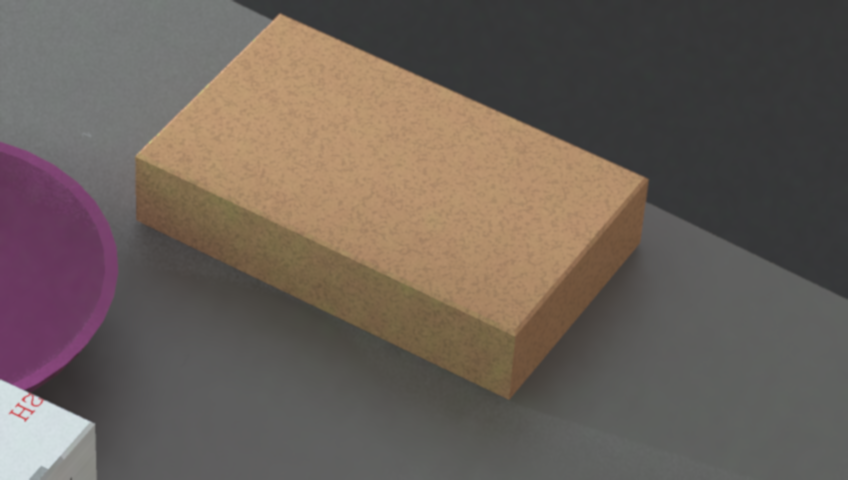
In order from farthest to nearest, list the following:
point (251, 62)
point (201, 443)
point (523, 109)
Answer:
point (523, 109) → point (251, 62) → point (201, 443)

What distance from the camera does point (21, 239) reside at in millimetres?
820

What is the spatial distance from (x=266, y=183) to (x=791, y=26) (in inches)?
61.15

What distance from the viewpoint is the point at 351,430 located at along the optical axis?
0.794m

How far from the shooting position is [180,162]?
82.1 cm

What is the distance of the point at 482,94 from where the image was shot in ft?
7.465

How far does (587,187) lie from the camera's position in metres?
0.822

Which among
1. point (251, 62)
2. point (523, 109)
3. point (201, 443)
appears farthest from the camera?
point (523, 109)

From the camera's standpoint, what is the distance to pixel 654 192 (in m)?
2.217

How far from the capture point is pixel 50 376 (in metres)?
0.773

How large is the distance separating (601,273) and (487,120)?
4.7 cm

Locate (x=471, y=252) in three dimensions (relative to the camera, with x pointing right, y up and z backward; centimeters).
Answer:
(1.1, -0.3, -80.5)

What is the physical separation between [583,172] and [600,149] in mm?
1420

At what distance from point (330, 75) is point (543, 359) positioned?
0.091 metres

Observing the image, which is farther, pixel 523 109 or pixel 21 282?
pixel 523 109

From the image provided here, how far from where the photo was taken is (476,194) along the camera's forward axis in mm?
818

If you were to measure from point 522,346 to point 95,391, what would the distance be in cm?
9.9

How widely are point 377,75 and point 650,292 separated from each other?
8.6 centimetres

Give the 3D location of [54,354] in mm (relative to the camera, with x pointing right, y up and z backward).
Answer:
(-84, -26, -790)

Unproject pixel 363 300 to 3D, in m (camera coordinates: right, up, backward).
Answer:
(-0.014, -0.014, -0.809)

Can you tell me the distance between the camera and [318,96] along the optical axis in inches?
33.08
